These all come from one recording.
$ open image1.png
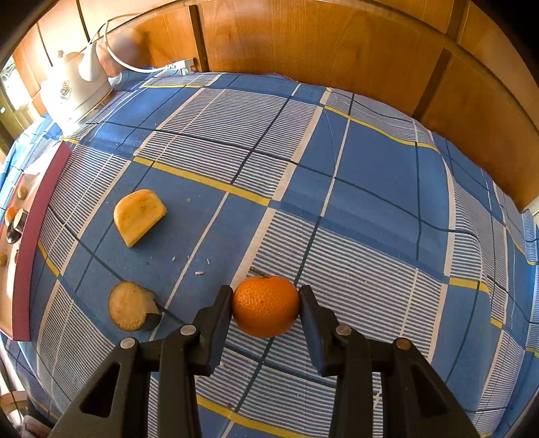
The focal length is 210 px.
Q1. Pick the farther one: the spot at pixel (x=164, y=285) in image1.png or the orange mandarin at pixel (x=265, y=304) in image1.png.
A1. spot at pixel (x=164, y=285) in image1.png

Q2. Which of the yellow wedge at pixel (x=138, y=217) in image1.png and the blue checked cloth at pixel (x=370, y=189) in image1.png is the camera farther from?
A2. blue checked cloth

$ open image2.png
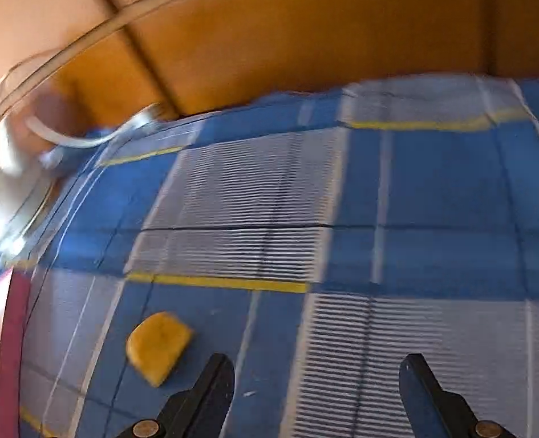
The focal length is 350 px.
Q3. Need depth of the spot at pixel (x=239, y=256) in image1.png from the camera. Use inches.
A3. 5.7

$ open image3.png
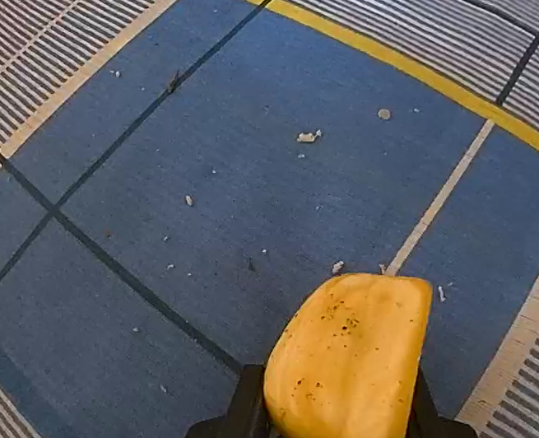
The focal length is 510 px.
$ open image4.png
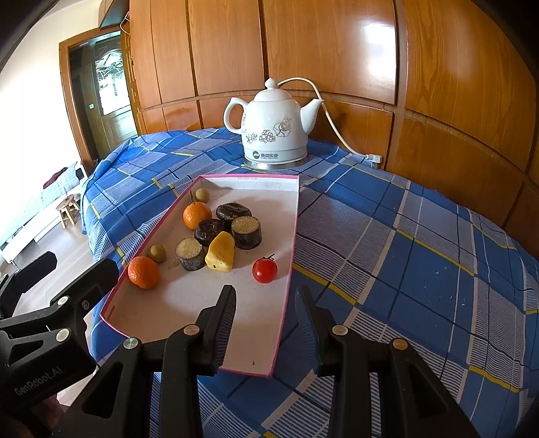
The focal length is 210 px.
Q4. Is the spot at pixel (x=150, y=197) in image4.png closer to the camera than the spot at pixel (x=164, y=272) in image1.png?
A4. No

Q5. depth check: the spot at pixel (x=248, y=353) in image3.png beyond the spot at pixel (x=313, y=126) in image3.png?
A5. No

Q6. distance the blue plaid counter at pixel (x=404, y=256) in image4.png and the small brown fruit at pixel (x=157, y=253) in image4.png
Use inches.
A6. 12.9

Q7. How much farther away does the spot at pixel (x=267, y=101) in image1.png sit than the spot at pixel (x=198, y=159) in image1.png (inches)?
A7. 1.3

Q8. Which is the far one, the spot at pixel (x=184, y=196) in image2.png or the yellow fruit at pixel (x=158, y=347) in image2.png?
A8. spot at pixel (x=184, y=196) in image2.png

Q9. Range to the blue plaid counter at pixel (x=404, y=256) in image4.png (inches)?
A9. 9.4

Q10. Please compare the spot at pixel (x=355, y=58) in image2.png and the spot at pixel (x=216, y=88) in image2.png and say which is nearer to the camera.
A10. spot at pixel (x=355, y=58) in image2.png

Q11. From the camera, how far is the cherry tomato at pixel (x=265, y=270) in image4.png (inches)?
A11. 8.0

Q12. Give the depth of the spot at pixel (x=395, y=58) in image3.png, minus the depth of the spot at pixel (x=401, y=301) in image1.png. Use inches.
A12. 1.3

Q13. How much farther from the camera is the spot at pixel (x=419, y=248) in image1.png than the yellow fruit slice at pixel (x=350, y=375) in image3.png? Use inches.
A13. 1.9

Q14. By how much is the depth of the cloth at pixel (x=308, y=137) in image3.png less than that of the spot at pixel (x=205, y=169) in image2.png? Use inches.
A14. 7.1

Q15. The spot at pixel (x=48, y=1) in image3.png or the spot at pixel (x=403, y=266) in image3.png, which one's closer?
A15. spot at pixel (x=403, y=266) in image3.png

